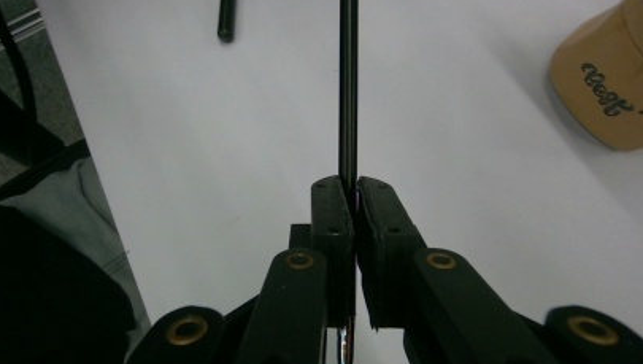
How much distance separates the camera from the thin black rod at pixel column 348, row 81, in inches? Depth: 3 inches.
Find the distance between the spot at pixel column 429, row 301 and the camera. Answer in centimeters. Its depth is about 6 centimeters.
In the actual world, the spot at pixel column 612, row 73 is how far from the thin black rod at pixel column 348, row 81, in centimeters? Just about 17 centimeters.
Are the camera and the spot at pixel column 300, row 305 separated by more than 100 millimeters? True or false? False.
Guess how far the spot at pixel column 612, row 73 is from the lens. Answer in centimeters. It's roughly 18 centimeters from the lens.
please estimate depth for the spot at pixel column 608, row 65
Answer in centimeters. I'd say 18 centimeters.
